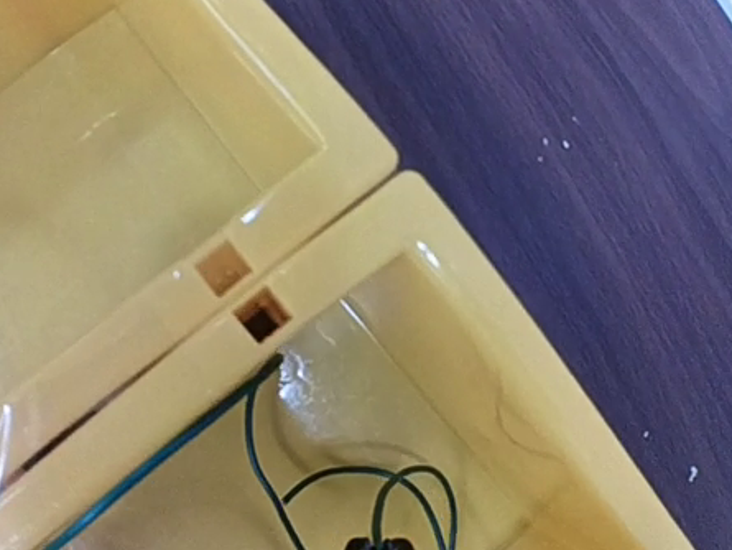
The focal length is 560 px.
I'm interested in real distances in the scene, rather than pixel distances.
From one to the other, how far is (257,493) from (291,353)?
0.140ft

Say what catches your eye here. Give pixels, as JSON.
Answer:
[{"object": "black cable", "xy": [150, 470]}]

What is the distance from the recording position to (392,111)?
0.178m

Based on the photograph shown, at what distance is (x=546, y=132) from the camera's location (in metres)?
0.188

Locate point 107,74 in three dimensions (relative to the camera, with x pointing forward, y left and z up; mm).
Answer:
(157, 82, 63)

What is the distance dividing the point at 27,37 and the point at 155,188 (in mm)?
65

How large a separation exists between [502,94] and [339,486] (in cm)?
14.1

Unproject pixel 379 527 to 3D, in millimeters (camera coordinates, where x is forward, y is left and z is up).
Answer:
(158, -4, -76)

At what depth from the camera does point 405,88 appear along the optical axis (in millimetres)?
180

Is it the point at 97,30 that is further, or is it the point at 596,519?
the point at 97,30

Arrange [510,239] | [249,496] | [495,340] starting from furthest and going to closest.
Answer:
[510,239] → [249,496] → [495,340]

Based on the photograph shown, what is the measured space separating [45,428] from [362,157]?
0.067 m

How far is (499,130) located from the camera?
184mm

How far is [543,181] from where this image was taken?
0.607 feet

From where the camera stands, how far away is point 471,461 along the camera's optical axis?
0.165 metres

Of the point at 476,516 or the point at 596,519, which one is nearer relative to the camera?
the point at 596,519

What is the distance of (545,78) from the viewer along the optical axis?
0.628ft

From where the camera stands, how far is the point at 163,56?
151 mm
